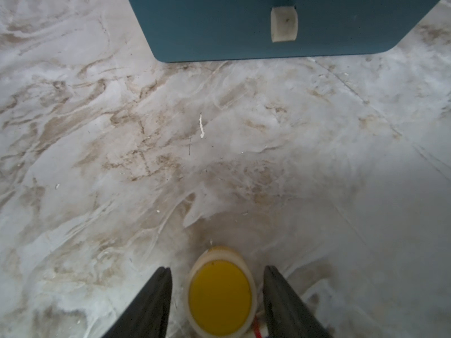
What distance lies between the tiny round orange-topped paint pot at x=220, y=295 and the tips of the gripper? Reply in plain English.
Straight-line range from the fingertips to the tiny round orange-topped paint pot at x=220, y=295: 0.008 m.
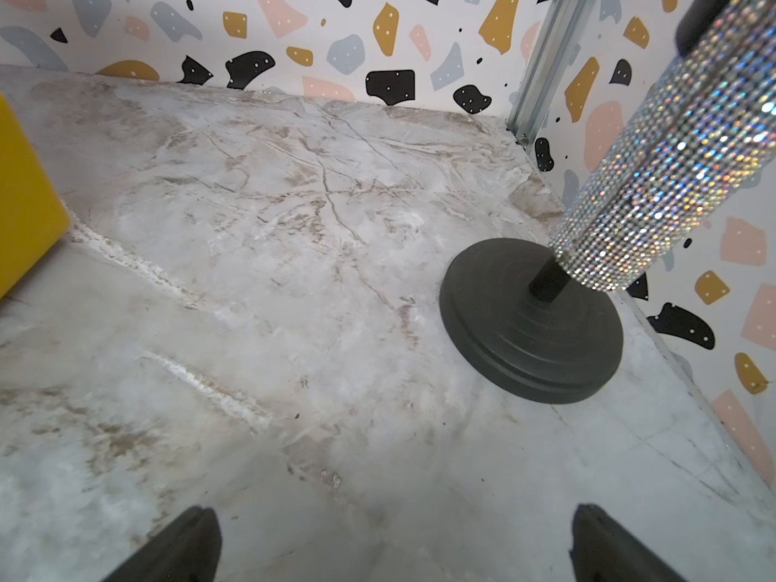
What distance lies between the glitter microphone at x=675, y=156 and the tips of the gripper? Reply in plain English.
Straight-line range from the fingertips to the glitter microphone at x=675, y=156: 0.123 m.
